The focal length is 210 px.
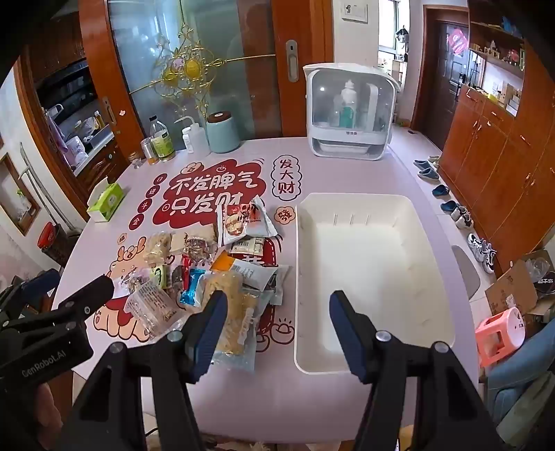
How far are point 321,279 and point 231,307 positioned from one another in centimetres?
16.6

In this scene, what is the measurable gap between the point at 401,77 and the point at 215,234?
3166mm

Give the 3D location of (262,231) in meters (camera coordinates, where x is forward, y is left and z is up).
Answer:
(0.399, 0.030, 0.014)

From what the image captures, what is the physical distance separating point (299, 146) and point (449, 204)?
155.8cm

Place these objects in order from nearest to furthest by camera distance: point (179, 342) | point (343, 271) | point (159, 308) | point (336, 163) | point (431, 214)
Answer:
point (179, 342) → point (159, 308) → point (343, 271) → point (431, 214) → point (336, 163)

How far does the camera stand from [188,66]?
19.44 inches

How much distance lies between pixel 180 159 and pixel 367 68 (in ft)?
2.252

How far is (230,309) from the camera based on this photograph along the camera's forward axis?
29.5 centimetres

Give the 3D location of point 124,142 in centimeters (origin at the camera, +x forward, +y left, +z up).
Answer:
(69.8, 69.9, 43.5)

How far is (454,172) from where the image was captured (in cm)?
138.5

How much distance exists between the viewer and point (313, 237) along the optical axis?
1.386ft

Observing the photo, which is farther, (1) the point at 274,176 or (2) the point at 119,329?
(1) the point at 274,176

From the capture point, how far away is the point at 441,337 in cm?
22.3

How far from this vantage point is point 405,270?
0.358 m

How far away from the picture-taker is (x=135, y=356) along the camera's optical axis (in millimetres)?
62

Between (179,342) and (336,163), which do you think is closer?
(179,342)

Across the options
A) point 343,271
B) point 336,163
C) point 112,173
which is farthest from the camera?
point 112,173

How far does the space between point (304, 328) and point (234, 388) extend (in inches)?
5.90

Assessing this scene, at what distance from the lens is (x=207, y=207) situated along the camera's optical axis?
0.510m

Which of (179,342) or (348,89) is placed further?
(348,89)

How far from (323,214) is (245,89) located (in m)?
0.550

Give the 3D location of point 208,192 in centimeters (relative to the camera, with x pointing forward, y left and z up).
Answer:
(54.5, 18.8, 12.5)

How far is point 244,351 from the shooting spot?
0.926 ft
